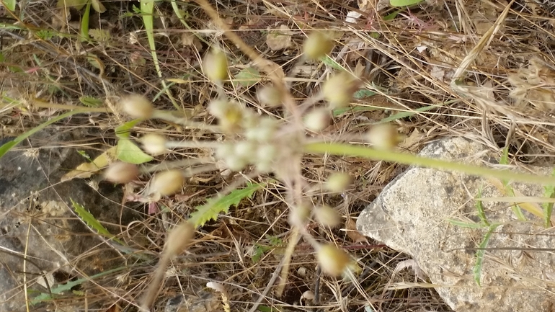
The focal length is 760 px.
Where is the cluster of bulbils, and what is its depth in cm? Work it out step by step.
Location: (260, 137)
Opposite edges: (124, 112), (394, 144)
Span in pixels = √((394 - 124)² + (144 - 112)²) = 272 px
Real span ≈ 6.5 cm
Distance = focal length · real span / span in pixels = 760 · 6.5 / 272 = 18.2 cm
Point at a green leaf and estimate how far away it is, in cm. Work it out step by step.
Location: (72, 285)
Opposite edges: (31, 301), (127, 266)
Span in pixels = √((127 - 31)² + (301 - 266)²) = 102 px
Real span ≈ 4.1 cm
Distance = focal length · real span / span in pixels = 760 · 4.1 / 102 = 30.5 cm
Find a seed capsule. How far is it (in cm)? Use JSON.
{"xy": [332, 259], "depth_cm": 17.7}
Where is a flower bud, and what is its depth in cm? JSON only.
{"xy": [339, 89], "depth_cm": 18.2}
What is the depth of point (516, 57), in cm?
27.6
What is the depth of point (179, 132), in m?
0.31
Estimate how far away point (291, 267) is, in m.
0.32
